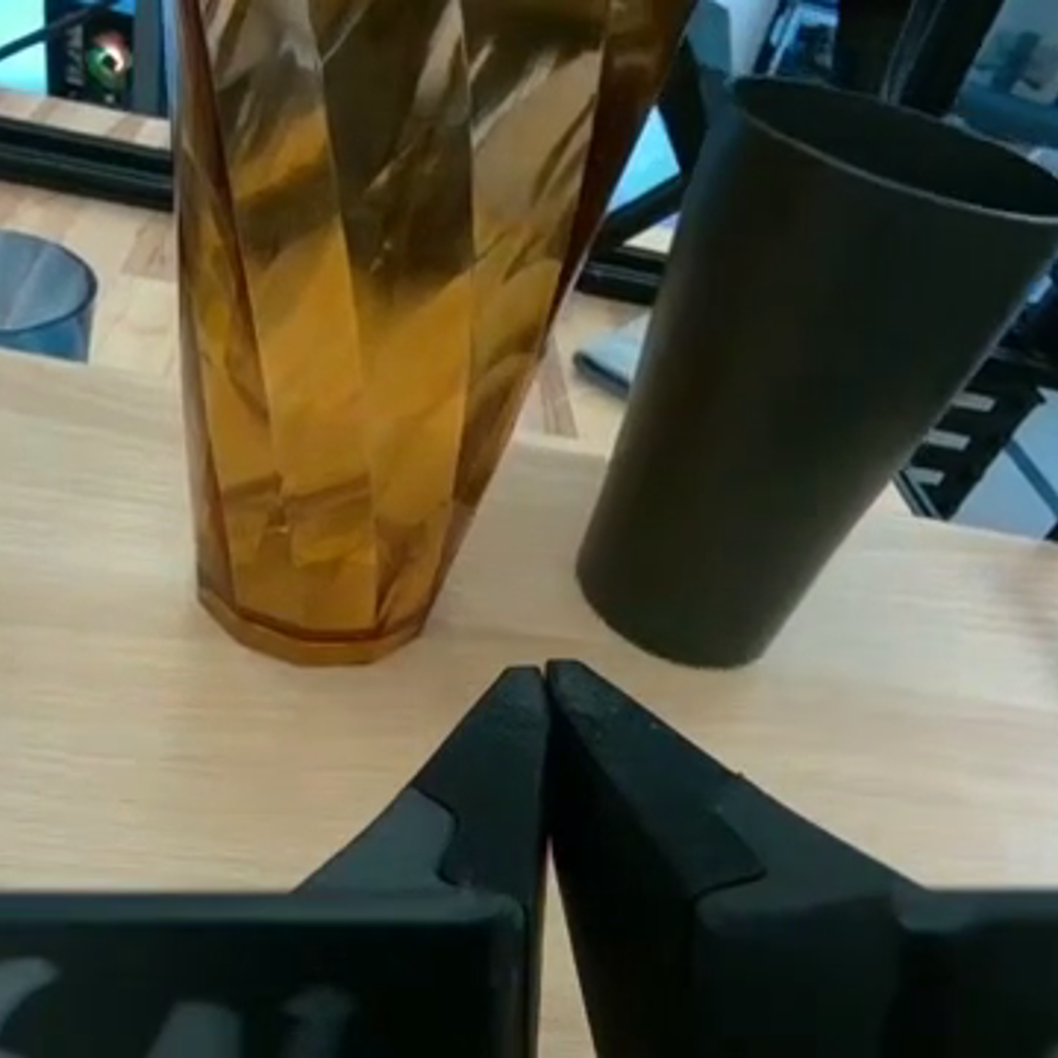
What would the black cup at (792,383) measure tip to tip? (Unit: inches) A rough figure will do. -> around 6 in
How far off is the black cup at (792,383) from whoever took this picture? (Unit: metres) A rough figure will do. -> The camera is 0.19 m from the black cup at (792,383).
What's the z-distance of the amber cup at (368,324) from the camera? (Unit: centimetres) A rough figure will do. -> Maybe 16 cm.
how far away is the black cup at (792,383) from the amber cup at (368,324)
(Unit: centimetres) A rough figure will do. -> My estimate is 9 cm.
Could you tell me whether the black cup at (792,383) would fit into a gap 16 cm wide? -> Yes.
